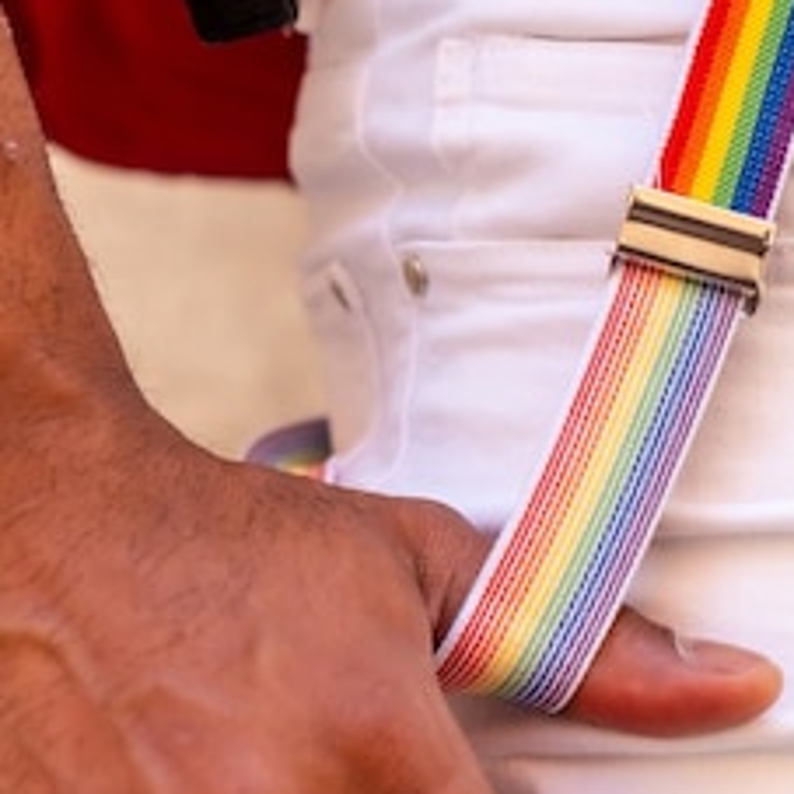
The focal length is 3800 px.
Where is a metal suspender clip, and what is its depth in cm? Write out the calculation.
Location: (697, 243)
Opposite edges: (624, 218), (764, 264)
Span in pixels = √((764 - 624)² + (264 - 218)²) = 147 px
Real span ≈ 3.2 cm
Distance from the camera = focal length · real span / span in pixels = 3800 · 3.2 / 147 = 82.7 cm
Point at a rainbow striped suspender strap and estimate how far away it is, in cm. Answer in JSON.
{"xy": [690, 222], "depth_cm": 82.2}
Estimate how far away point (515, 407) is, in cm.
85.8
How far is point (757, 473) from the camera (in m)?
0.847
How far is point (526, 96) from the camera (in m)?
0.864
